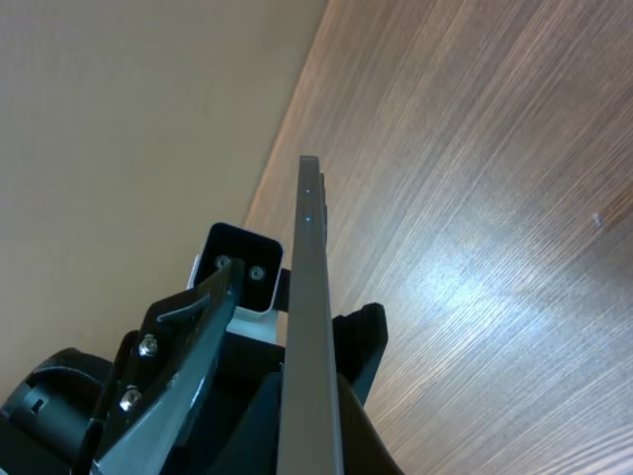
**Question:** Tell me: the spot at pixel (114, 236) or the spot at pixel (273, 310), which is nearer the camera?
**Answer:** The spot at pixel (273, 310).

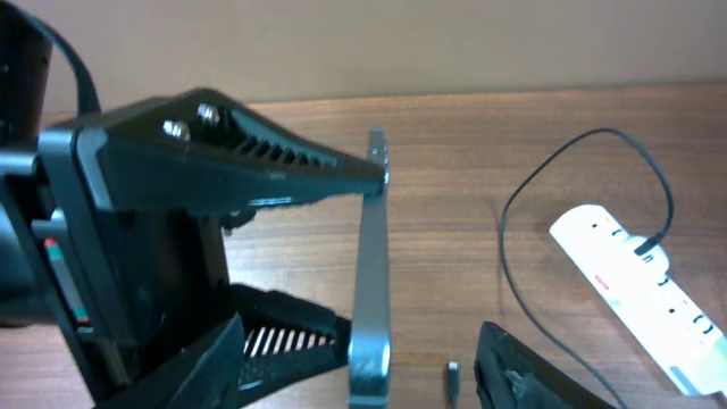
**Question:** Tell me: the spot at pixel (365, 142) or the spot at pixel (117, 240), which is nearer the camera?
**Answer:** The spot at pixel (117, 240).

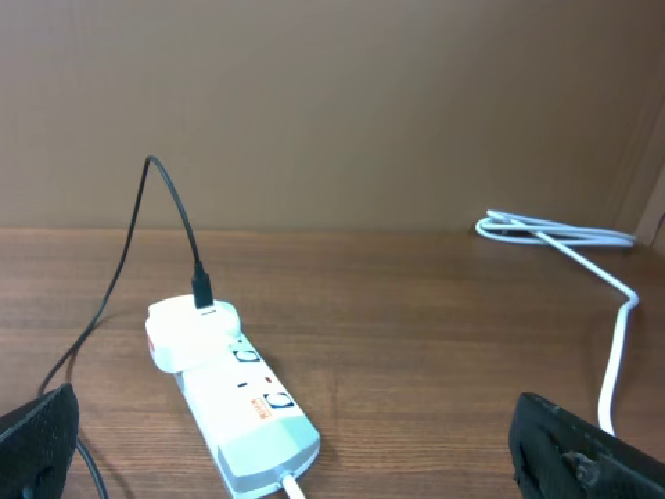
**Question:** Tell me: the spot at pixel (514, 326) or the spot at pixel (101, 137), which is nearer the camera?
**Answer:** The spot at pixel (514, 326).

